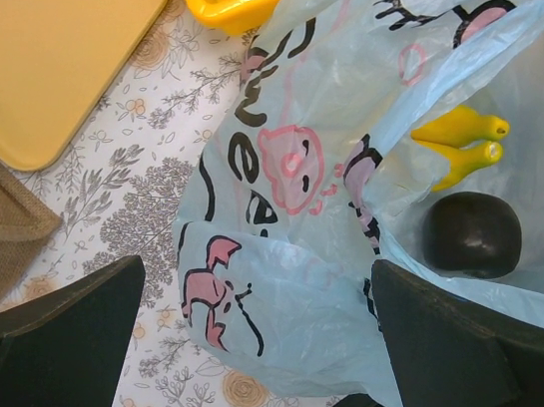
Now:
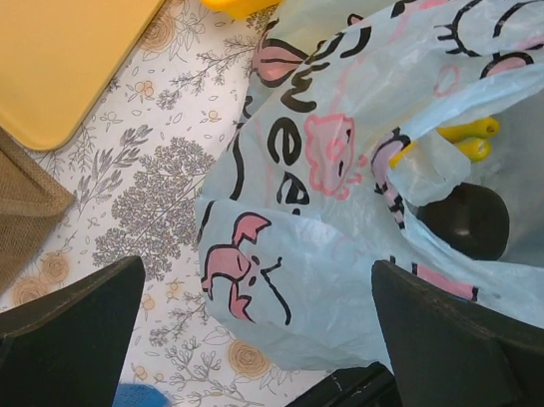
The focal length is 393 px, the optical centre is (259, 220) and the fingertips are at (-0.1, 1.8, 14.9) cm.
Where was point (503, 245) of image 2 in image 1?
[516, 258]
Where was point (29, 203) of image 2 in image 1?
[12, 227]
